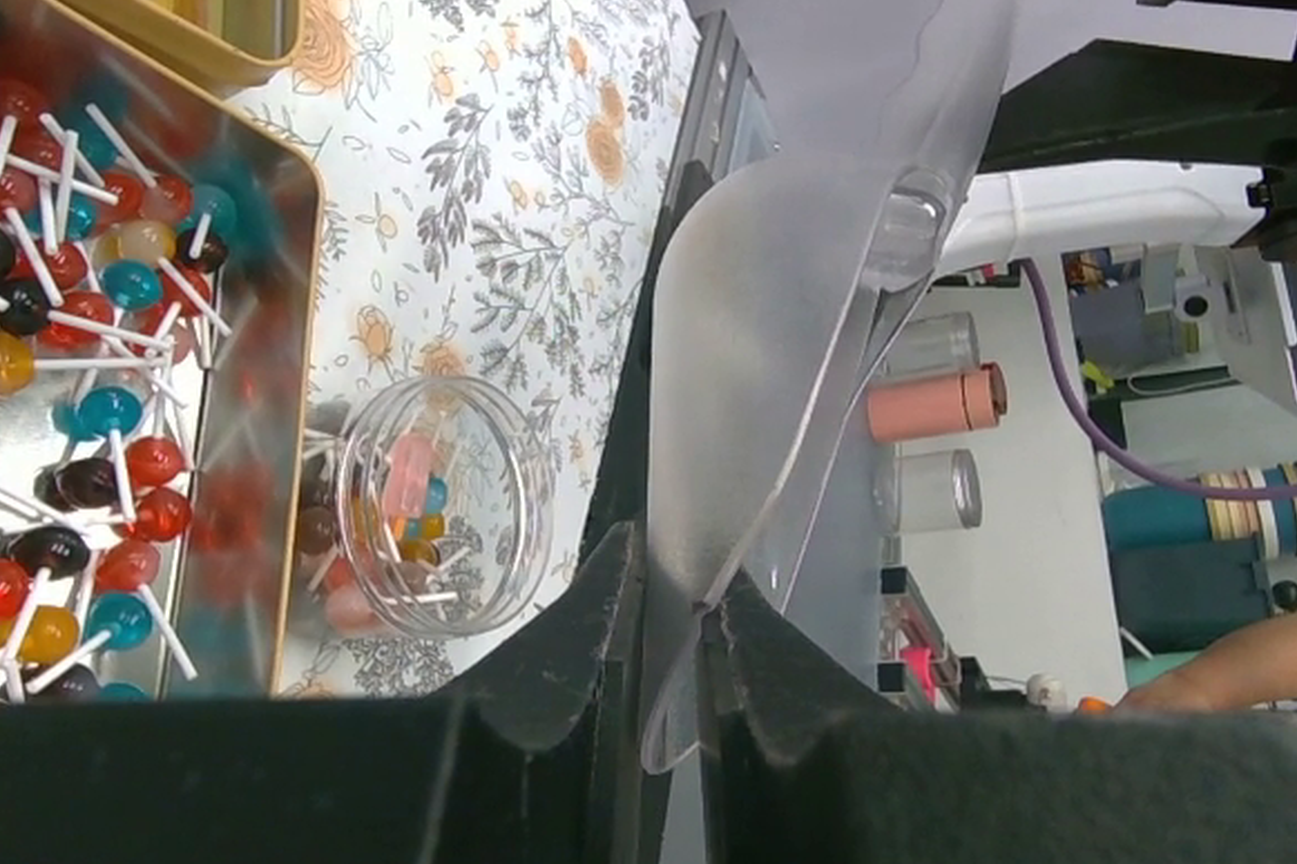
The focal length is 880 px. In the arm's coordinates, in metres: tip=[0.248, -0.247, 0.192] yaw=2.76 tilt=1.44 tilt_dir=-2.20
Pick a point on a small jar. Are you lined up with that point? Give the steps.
Small jar: pixel (423, 501)
Where the gripper would land if lowered straight down: (114, 623)
Error right in the picture ≈ 0.086 m
Error up in the picture ≈ 0.058 m
Picture right, in the arm's axes = (cos(yaw), sin(yaw)) = (cos(2.76), sin(2.76)) = (-0.928, 0.372)
Picture up, in the arm's axes = (-sin(yaw), cos(yaw)) = (-0.372, -0.928)
Move = error right × picture right + error up × picture up = 0.086 × (-0.928, 0.372) + 0.058 × (-0.372, -0.928) = (-0.101, -0.022) m
New position = tip + move = (0.248, -0.247) + (-0.101, -0.022) = (0.147, -0.269) m
Distance to move = √((-0.101)² + (-0.022)²) = 0.103 m
Lined up (within 0.02 m)? 0.103 ≥ 0.02, so no
